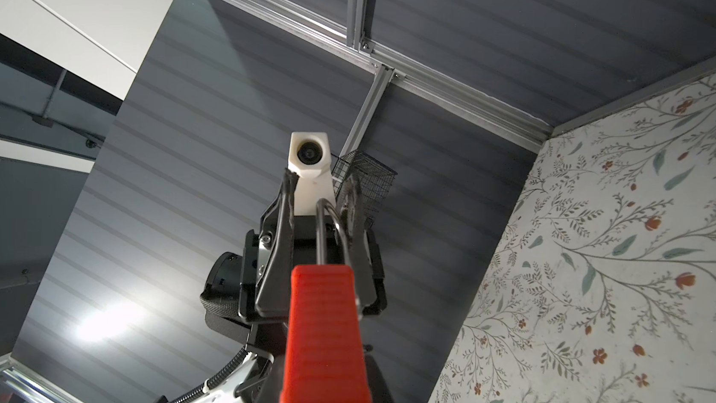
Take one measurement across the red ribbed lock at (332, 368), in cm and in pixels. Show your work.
Real size ≈ 2.0 cm
Opposite edges: (284, 368), (365, 368)
Size in pixels = 365 − 284 = 81 px
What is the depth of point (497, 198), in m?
0.662
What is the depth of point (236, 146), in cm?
69.7
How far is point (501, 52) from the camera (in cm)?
51.1
